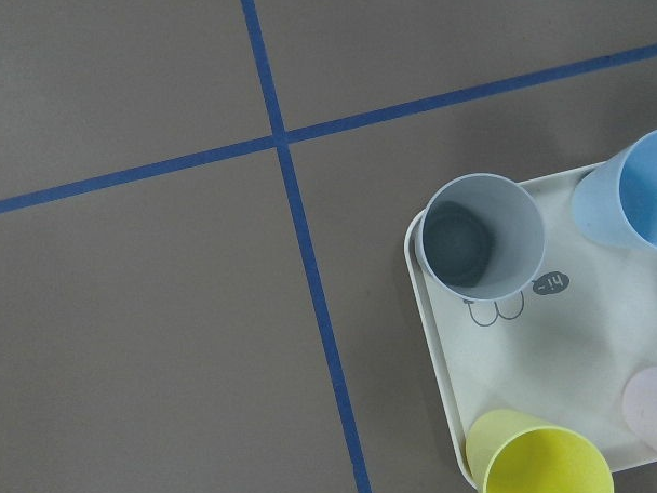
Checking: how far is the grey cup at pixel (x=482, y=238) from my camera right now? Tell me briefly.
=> Approximately 0.38m.
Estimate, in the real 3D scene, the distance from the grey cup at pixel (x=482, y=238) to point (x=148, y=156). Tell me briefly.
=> 0.26m or so.
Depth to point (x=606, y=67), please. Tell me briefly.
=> Depth: 0.39m.
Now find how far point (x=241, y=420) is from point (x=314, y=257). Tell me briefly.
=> Roughly 0.13m in a straight line.
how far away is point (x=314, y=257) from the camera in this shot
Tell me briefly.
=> Somewhere near 0.38m.
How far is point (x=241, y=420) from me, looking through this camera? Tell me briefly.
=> 0.38m.
